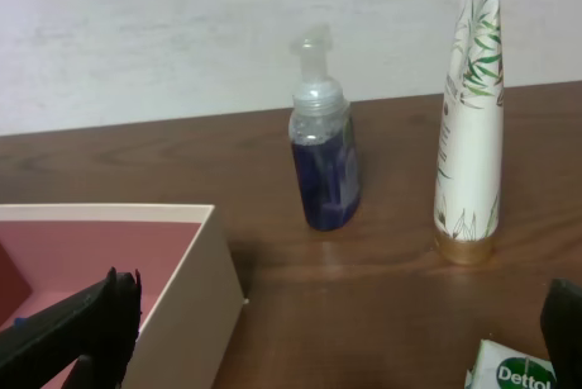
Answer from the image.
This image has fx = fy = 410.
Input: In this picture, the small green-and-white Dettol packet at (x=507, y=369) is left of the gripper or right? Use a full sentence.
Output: To grasp the small green-and-white Dettol packet at (x=507, y=369), the jaws have to slide right.
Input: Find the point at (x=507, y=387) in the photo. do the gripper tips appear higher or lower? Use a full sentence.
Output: In the photo, the gripper tips appear higher than the point at (x=507, y=387).
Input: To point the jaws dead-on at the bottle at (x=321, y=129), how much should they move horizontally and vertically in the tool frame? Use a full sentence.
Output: The alignment correction needed for the bottle at (x=321, y=129) in the end effector's frame is 1.5 cm to the left and 4.3 cm down.
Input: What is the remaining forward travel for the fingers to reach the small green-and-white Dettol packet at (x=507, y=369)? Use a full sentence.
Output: The forward distance from the fingertips along the gripper's axis to the small green-and-white Dettol packet at (x=507, y=369) is 7.9 cm.
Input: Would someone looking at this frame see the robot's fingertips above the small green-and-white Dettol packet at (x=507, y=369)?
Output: Yes.
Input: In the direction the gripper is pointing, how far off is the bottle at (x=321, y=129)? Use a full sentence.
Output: Counting only the direction the gripper points, the bottle at (x=321, y=129) is ahead of the jaw tips by 23.4 cm.
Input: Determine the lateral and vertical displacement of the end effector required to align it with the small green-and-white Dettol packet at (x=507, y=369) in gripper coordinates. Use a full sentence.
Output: In the tool frame, pointing the fingers straight at the small green-and-white Dettol packet at (x=507, y=369) calls for a shift of 8.9 cm to the right and 12.0 cm down.
